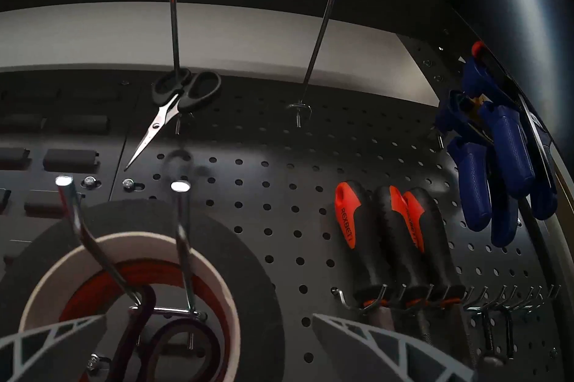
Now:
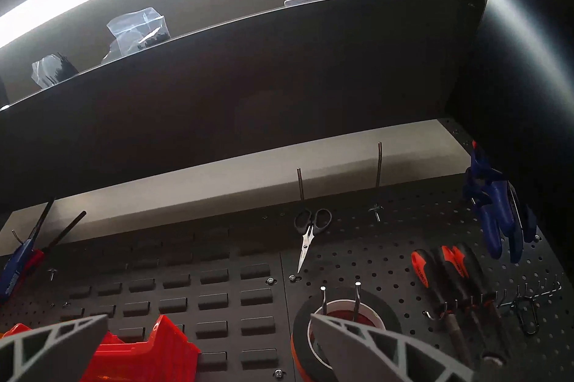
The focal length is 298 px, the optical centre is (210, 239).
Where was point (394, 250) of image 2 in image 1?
[311, 175]
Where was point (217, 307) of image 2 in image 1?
out of view
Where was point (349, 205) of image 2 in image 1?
[262, 95]
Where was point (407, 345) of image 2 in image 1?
on the gripper
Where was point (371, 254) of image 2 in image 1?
[273, 173]
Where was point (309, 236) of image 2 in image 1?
[171, 110]
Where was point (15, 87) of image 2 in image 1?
out of view
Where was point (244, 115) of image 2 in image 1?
out of view
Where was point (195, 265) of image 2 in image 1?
out of view
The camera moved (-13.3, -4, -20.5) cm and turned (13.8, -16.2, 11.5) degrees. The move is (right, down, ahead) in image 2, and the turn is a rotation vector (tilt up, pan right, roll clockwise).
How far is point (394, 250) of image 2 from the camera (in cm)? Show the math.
Match in image 1: (311, 175)
Lens distortion: too large to triangulate
Estimated depth ≈ 46.0 cm
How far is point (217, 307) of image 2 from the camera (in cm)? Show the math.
Match in image 1: out of view, so can't triangulate
Estimated depth ≈ 49.2 cm
